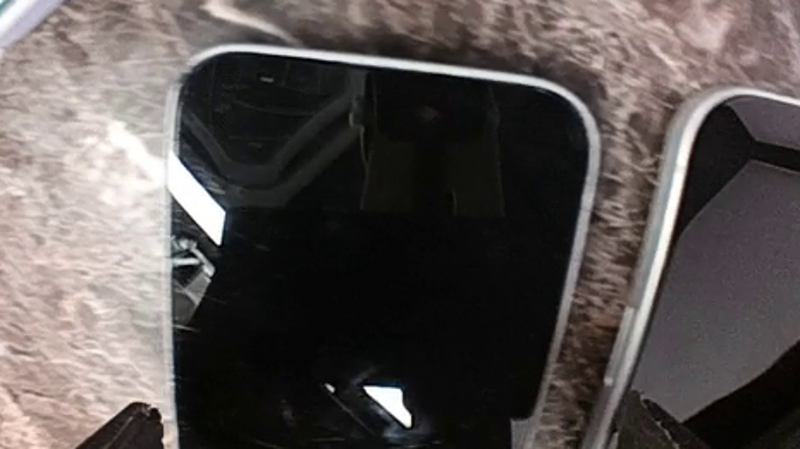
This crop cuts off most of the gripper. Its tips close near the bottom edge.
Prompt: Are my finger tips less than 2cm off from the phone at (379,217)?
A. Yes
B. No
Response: B.

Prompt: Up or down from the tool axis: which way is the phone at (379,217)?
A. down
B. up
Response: B.

